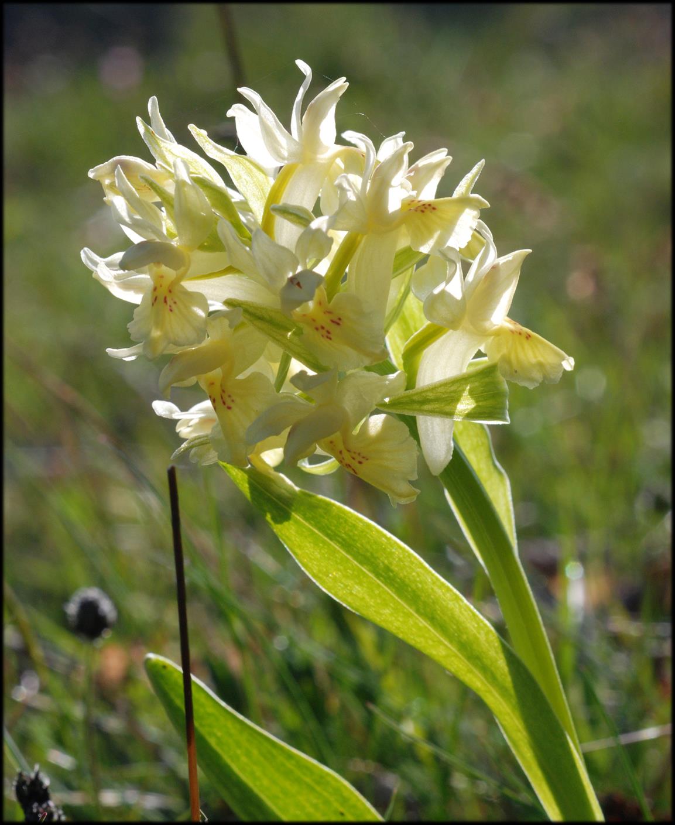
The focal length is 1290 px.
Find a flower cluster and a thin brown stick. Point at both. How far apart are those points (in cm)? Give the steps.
Flower cluster: at (309, 291), depth ≈ 16.6 cm
Thin brown stick: at (185, 647), depth ≈ 17.8 cm
Gap across the image ≈ 5.1 cm
Depth gap = 17.8 - 16.6 = 1.2 cm
Straight-line distance = √(gap across the image² + depth gap²) = √(5.1² + 1.2²) = 5.2 cm
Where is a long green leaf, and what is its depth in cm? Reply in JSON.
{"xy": [427, 626], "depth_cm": 18.7}
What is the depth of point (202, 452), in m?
0.188
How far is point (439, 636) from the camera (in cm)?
18.7
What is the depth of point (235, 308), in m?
0.172
